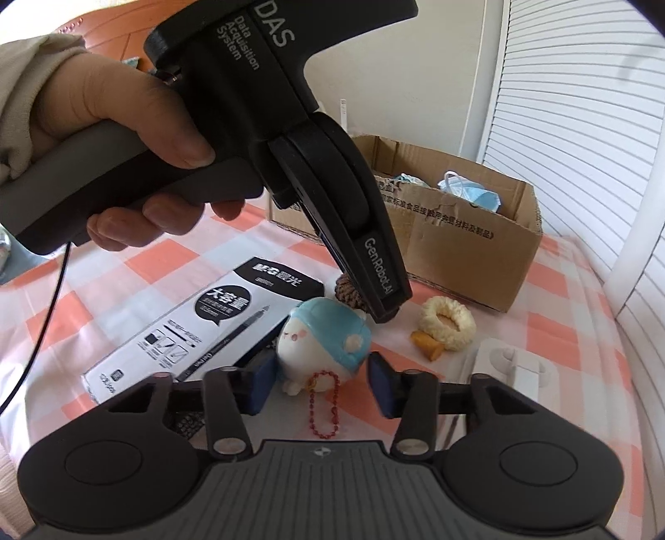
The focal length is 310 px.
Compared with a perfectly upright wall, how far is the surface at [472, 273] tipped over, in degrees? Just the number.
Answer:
2
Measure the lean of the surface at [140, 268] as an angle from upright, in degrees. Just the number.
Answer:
90
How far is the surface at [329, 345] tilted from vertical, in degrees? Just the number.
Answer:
50
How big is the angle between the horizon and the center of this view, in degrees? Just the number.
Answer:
34
